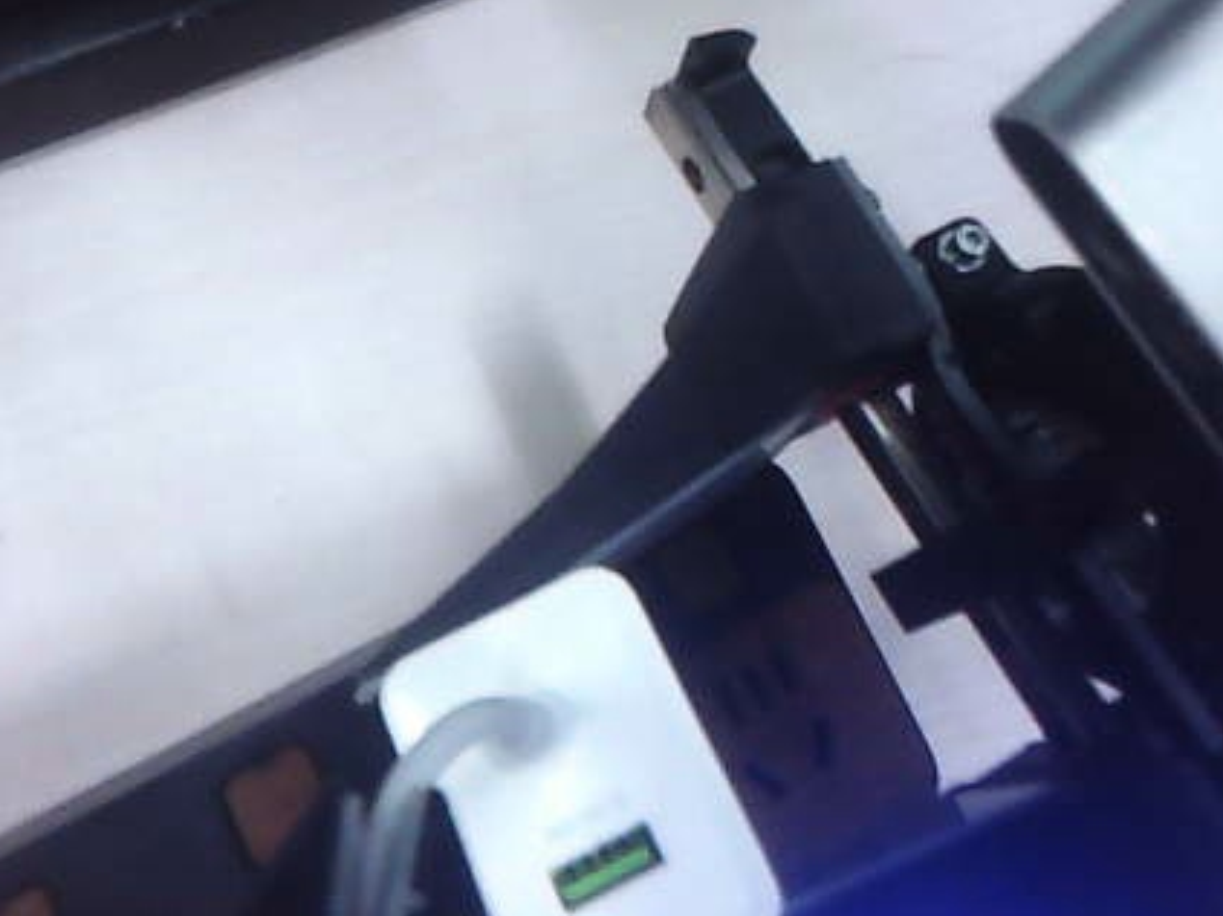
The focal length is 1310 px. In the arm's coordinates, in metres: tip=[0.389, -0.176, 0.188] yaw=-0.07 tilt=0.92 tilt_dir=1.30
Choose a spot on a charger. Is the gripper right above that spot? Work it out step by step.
Charger: at (573, 793)
Going straight down, the gripper lands at: (235, 802)
Offset right in the image ≈ 0.031 m
Offset up in the image ≈ 0.002 m
Image right, in the arm's axes = (cos(yaw), sin(yaw)) = (cos(-0.07), sin(-0.07)) = (0.998, -0.070)
Image up, in the arm's axes = (-sin(yaw), cos(yaw)) = (0.070, 0.998)
Move = offset right * image right + offset up * image up = 0.031 * (0.998, -0.070) + 0.002 * (0.070, 0.998) = (0.031, 0.000) m
New position = tip + move = (0.389, -0.176) + (0.031, 0.000) = (0.420, -0.176) m
Distance to move = sqrt(0.031^2 + 0.000^2) = 0.031 m
Lined up (within 0.02 m)? 0.031 >= 0.02, so no
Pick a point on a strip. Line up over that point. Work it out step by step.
Strip: at (802, 692)
Going straight down, the gripper lands at: (235, 802)
Offset right in the image ≈ 0.100 m
Offset up in the image ≈ 0.021 m
Image right, in the arm's axes = (cos(yaw), sin(yaw)) = (cos(-0.07), sin(-0.07)) = (0.998, -0.070)
Image up, in the arm's axes = (-sin(yaw), cos(yaw)) = (0.070, 0.998)
Move = offset right * image right + offset up * image up = 0.100 * (0.998, -0.070) + 0.021 * (0.070, 0.998) = (0.101, 0.014) m
New position = tip + move = (0.389, -0.176) + (0.101, 0.014) = (0.490, -0.162) m
Distance to move = sqrt(0.101^2 + 0.014^2) = 0.102 m
Lined up already (within 0.02 m)? 0.102 >= 0.02, so no
